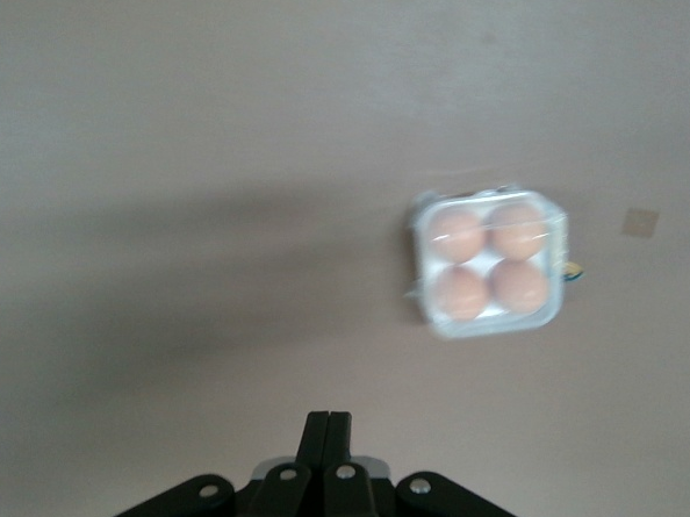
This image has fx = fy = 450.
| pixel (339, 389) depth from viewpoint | 16 in |
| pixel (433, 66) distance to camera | 13 in |
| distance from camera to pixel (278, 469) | 5 in |
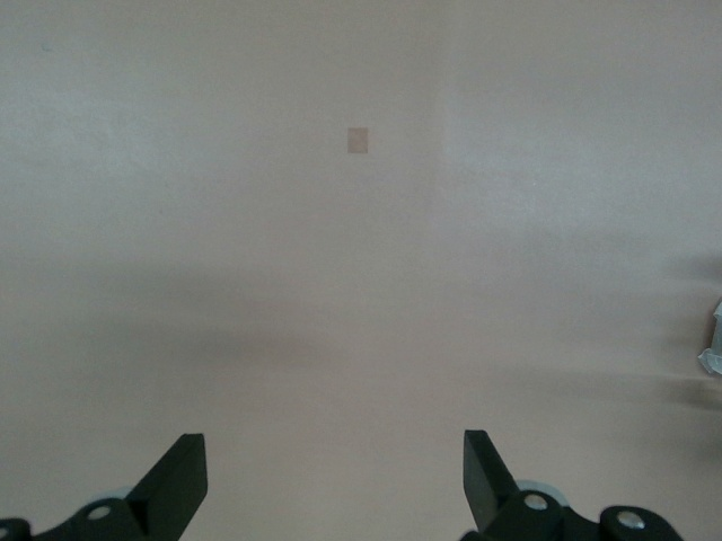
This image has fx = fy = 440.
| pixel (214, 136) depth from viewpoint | 20 in |
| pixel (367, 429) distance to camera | 22 in |
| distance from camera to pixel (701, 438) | 23 in |
